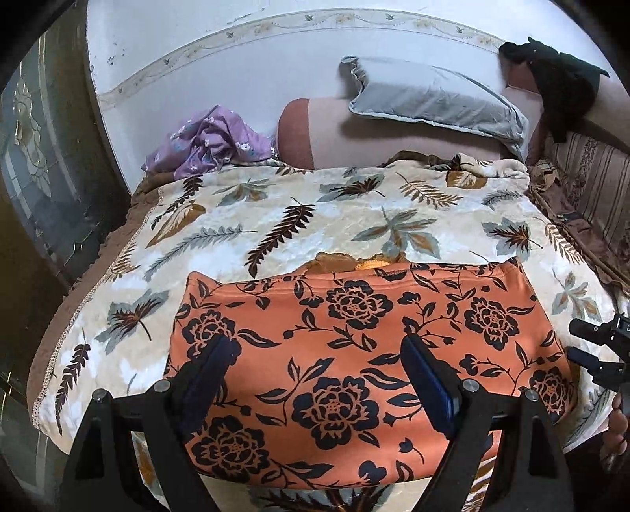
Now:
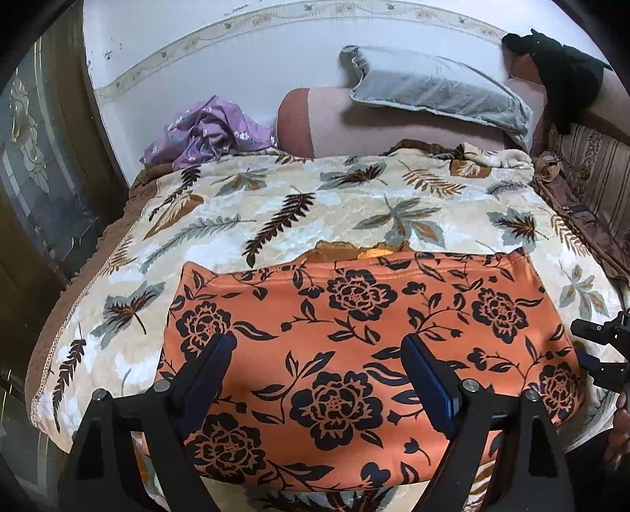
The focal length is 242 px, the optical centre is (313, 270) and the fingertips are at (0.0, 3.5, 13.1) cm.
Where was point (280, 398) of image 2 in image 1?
[282, 402]
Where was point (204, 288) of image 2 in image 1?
[208, 297]
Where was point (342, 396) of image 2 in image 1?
[341, 399]
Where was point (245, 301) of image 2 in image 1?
[248, 310]
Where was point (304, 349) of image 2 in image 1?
[305, 355]
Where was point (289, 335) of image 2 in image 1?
[291, 343]
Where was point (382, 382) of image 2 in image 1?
[378, 386]
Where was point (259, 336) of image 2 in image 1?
[262, 344]
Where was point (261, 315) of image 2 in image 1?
[264, 324]
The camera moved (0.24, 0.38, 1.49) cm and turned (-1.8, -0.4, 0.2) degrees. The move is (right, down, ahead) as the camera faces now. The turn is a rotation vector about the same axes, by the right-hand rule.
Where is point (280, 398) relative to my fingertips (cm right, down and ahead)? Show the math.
Same point in image 1: (282, 402)
Lens distortion: too large to triangulate
Depth ≈ 18.9 cm
Right of the camera ≈ -2.9 cm
Down from the camera ≈ 11.2 cm
From the fingertips = (right, down, depth) - fingertips = (-2.9, 11.2, 18.9) - (0.0, 3.5, 13.1) = (-2.9, 7.7, 5.8) cm
Would closing now pinch that exact spot? no
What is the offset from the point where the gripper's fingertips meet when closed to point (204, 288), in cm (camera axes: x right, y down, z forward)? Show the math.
Same point in image 1: (208, 297)
Lens distortion: small
Without the rotation = (208, 297) rotated by (1.8, 0.4, -0.2) degrees = (210, 290)
Shift in x = 210 - 204 = 6 px, too small to triangulate
Depth ≈ 28.0 cm
Right of the camera ≈ -13.7 cm
Down from the camera ≈ 2.2 cm
From the fingertips = (right, down, depth) - fingertips = (-13.7, 2.2, 28.0) - (0.0, 3.5, 13.1) = (-13.7, -1.3, 14.9) cm
Would closing now pinch that exact spot? no
